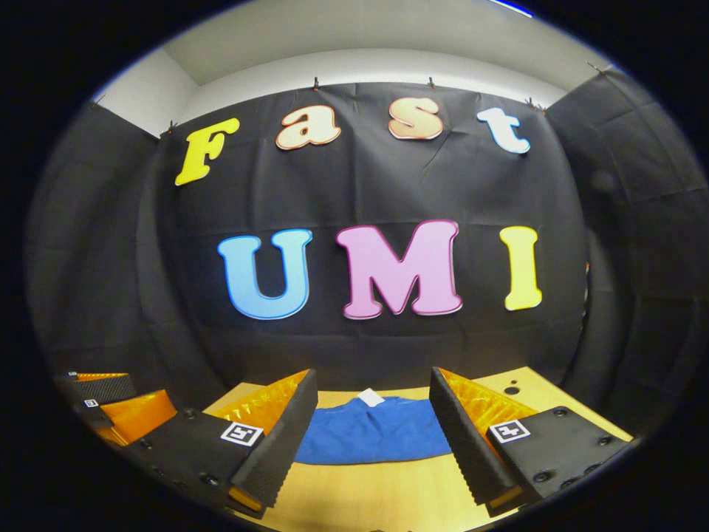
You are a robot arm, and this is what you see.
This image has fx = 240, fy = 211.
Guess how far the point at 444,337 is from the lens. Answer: 68.1 cm
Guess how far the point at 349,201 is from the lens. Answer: 71.1 cm
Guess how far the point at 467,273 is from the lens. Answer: 65.9 cm
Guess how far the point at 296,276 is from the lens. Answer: 72.0 cm
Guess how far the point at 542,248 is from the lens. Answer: 62.9 cm
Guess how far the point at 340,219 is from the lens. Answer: 71.5 cm
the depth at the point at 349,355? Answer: 72.6 cm
